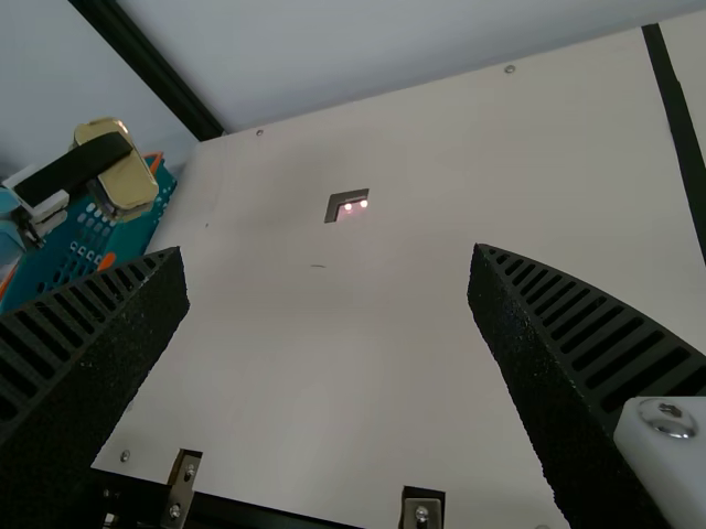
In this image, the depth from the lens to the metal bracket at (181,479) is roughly 0.49 m.
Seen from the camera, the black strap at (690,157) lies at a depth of 0.43 m.
